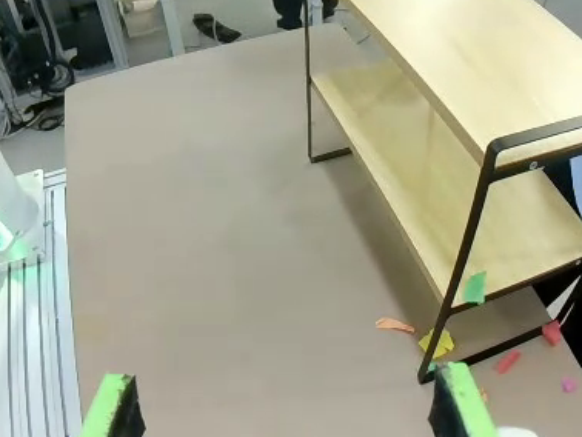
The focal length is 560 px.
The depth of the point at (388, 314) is 27.0 inches.
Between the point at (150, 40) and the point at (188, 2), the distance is 14.4 inches.
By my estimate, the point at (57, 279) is 36.0 inches from the camera.
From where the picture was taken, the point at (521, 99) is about 16.3 inches away.
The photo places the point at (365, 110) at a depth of 27.3 inches.
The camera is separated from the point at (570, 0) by 121.9 inches.
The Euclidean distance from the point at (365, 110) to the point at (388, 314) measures 10.3 inches.
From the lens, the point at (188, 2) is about 119.9 inches away.
